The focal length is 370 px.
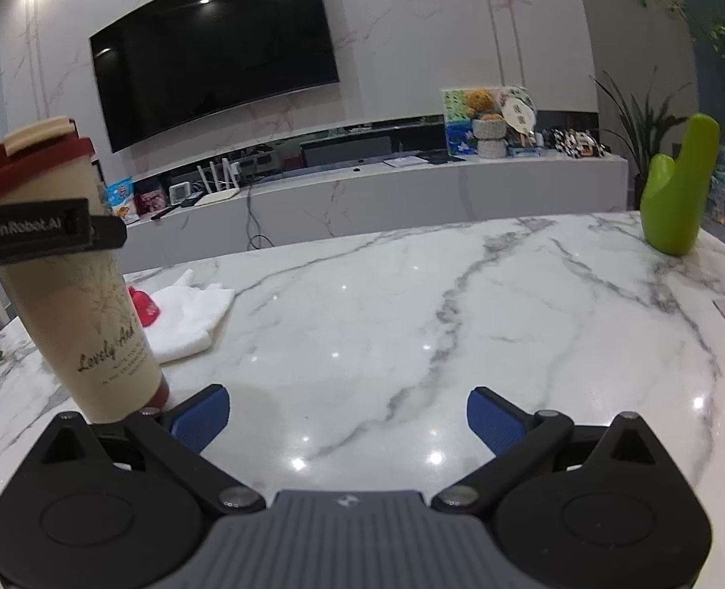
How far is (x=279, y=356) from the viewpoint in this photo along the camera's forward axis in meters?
0.281

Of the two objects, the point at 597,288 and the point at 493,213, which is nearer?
the point at 597,288

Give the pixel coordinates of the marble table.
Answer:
(457, 312)

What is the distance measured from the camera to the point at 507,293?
30.9cm

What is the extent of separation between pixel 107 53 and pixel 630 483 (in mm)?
2225

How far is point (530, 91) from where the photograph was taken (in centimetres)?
138.4

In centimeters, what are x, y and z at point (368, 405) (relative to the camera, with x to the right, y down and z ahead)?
(0.4, 6.8, 22.3)

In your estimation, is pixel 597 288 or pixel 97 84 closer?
pixel 597 288

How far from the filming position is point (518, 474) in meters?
0.064

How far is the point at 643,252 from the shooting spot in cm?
32.9

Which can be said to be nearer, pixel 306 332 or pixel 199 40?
pixel 306 332

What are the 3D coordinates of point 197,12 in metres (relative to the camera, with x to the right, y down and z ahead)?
(-0.732, -1.289, 1.214)

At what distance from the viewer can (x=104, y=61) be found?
1.296 m

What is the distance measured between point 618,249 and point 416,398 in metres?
0.304

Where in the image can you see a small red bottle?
(145, 308)

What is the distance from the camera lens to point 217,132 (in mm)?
1587

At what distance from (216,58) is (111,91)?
24.88 inches

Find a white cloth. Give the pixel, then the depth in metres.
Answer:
[186, 312], 0.355 metres

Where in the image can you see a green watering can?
(675, 196)

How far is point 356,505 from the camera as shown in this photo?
5.4cm

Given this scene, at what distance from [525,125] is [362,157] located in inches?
29.26
